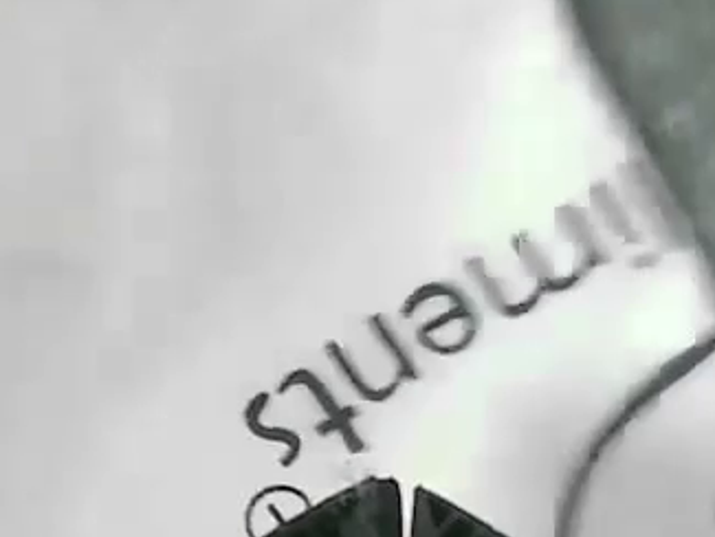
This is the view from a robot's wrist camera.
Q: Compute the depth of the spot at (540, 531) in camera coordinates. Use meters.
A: 0.195 m
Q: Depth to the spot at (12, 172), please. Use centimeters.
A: 18.6 cm
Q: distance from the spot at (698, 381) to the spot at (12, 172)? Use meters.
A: 0.134 m
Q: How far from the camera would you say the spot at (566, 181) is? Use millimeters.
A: 185 mm
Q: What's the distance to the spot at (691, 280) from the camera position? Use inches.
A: 7.4 in
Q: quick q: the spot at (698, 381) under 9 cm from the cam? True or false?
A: false
